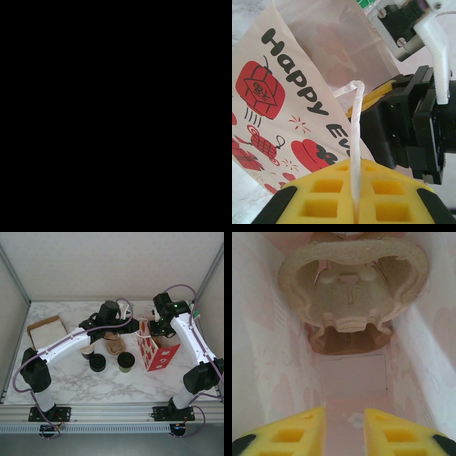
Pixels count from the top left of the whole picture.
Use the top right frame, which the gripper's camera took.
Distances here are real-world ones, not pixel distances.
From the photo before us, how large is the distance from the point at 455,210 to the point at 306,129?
0.72 meters

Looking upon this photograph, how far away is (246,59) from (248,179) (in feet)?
0.80

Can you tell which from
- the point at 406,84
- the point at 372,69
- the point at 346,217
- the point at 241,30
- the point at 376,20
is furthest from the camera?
the point at 241,30

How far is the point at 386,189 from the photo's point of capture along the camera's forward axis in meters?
0.07

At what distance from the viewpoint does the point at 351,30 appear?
0.21m

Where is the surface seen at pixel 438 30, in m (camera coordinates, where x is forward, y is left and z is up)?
(0.107, -0.057, 0.050)

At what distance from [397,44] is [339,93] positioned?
53 millimetres

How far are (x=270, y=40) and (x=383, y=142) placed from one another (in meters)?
0.11

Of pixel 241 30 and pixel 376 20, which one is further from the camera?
pixel 241 30

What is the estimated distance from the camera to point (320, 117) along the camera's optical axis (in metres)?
0.15

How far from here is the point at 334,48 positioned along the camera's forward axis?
0.23 metres

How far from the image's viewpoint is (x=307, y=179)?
0.07 m

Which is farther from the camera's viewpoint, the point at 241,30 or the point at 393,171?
the point at 241,30

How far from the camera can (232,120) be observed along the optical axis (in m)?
0.21

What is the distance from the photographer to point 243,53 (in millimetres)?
139

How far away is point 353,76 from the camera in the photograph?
245 mm

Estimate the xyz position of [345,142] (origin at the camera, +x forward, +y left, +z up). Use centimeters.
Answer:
(15.2, -0.1, -2.5)

